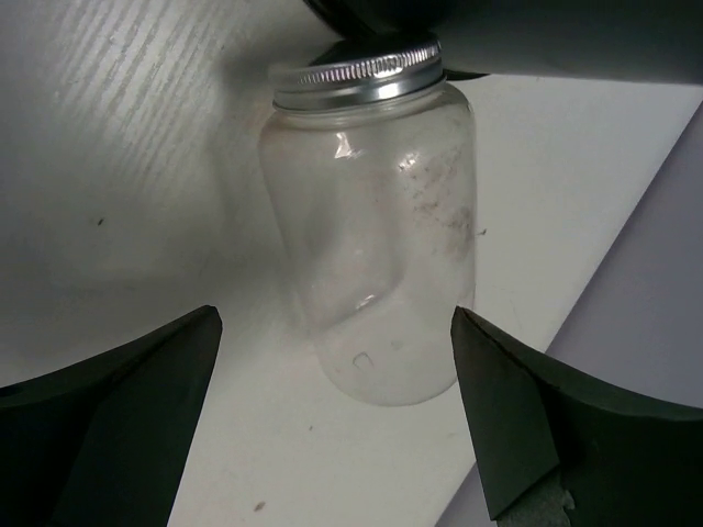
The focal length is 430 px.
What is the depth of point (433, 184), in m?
0.133
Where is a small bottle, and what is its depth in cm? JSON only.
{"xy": [367, 142], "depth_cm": 12.2}
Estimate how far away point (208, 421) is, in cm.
20.2
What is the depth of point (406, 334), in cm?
16.9
